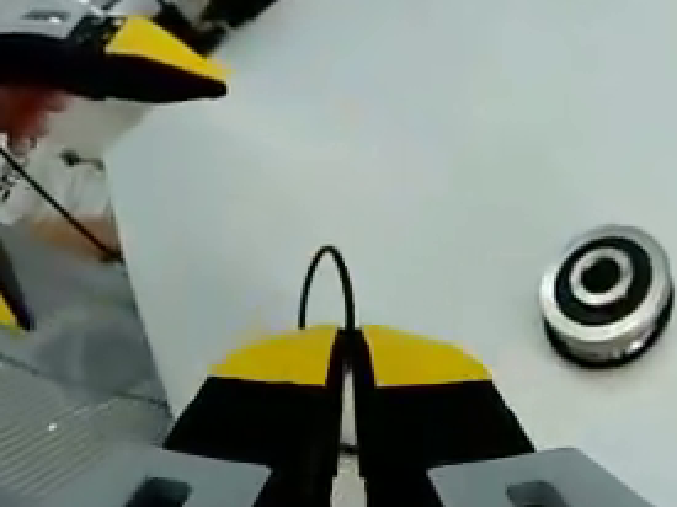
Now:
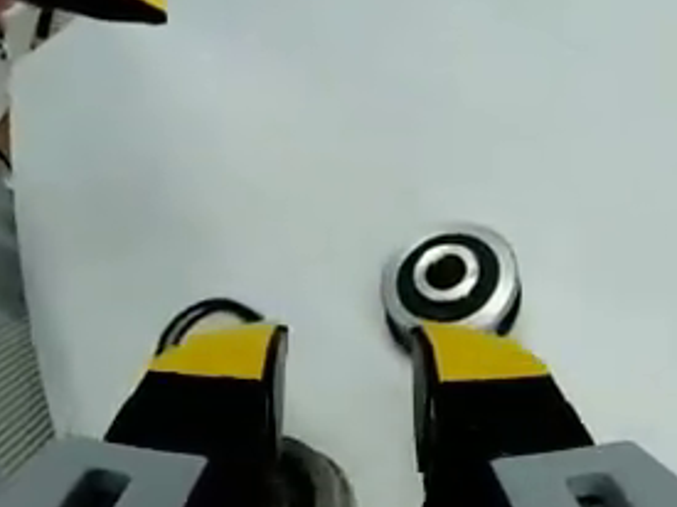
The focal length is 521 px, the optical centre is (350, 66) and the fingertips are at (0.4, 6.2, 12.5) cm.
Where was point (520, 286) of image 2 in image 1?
[672, 283]
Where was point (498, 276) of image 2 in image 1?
[651, 275]
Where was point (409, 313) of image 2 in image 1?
[568, 319]
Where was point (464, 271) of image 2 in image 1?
[618, 274]
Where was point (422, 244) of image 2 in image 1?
[574, 252]
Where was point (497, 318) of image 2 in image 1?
[649, 318]
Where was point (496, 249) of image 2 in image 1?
[646, 248]
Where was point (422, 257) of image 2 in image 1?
[576, 264]
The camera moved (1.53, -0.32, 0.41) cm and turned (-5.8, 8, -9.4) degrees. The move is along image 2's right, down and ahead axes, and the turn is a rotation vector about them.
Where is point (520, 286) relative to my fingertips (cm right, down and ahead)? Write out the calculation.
In image 1: (672, 283)
Lens distortion: too large to triangulate
Depth by eye ≈ 14.2 cm
Right of the camera ≈ 5.2 cm
Down from the camera ≈ 6.7 cm
From the fingertips = (right, down, depth) − fingertips = (5.2, 6.7, 14.2) − (0.4, 6.2, 12.5) = (4.8, 0.5, 1.7) cm
Between the fingers? no
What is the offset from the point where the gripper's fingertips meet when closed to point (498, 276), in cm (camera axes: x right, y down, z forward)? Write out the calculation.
In image 1: (651, 275)
Lens distortion: too large to triangulate
Depth by eye ≈ 13.8 cm
Right of the camera ≈ 4.3 cm
Down from the camera ≈ 6.1 cm
From the fingertips = (right, down, depth) − fingertips = (4.3, 6.1, 13.8) − (0.4, 6.2, 12.5) = (3.9, -0.1, 1.3) cm
Between the fingers? maybe
